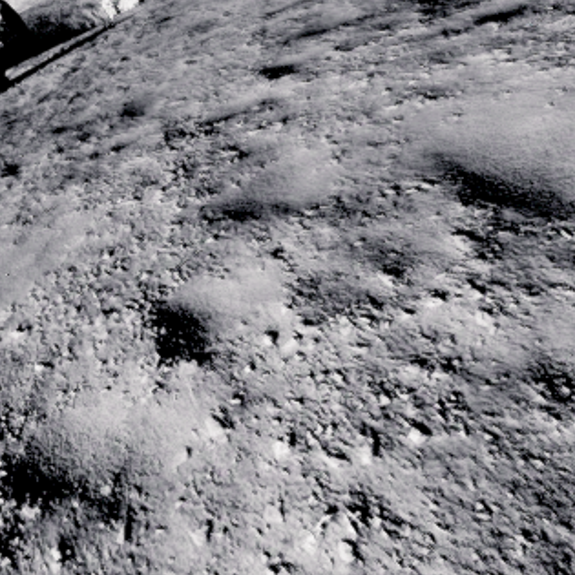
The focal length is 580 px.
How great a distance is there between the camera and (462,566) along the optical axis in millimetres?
1980

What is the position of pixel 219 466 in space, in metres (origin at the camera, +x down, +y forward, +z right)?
(0.74, 2.57, -0.30)

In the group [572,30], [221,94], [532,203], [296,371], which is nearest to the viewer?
[296,371]

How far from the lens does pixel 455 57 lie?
16.0 ft

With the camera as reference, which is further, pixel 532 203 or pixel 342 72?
pixel 342 72

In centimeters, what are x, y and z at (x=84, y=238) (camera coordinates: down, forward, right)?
(-44, 484, -175)

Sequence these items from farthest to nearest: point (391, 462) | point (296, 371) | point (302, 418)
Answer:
point (296, 371), point (302, 418), point (391, 462)

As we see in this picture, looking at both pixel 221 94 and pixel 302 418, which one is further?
pixel 221 94

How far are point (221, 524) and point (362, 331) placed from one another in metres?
1.06

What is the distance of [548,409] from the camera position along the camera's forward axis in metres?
2.26

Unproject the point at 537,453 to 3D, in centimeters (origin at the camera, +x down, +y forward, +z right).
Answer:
(54, 216, 83)

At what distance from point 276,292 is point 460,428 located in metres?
1.30

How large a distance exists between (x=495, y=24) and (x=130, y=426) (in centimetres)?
452

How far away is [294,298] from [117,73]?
9.09m

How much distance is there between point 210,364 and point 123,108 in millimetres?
6075

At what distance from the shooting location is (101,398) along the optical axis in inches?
125

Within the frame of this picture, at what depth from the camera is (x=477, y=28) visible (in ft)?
17.0

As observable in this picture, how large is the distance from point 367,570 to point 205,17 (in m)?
11.8

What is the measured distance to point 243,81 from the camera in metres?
6.66

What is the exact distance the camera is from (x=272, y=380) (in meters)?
2.82

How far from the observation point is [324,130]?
4.71 meters

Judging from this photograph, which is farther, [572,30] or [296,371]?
[572,30]

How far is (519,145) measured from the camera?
3.54 meters
